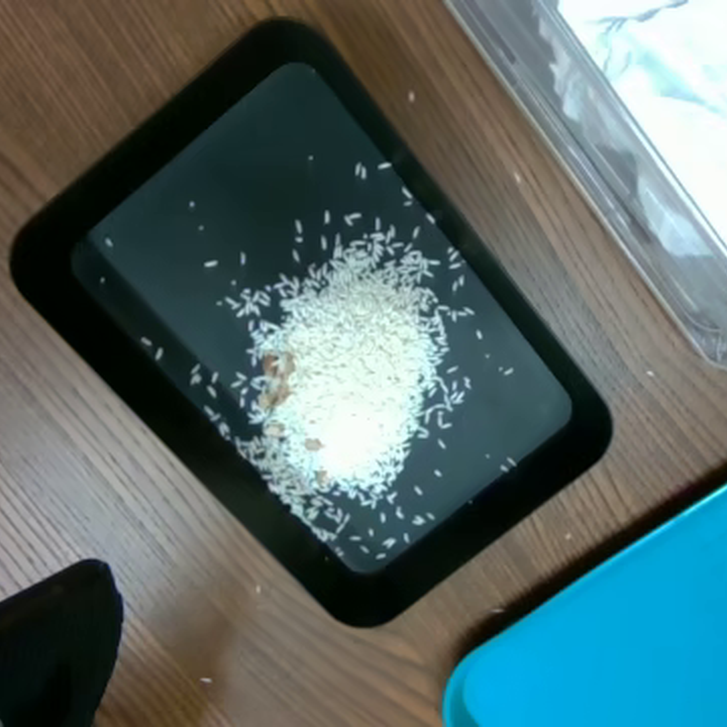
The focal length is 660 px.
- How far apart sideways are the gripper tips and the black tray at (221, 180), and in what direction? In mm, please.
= left by 114
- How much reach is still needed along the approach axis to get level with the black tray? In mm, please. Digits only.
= 279
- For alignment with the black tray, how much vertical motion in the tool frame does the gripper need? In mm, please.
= up by 9
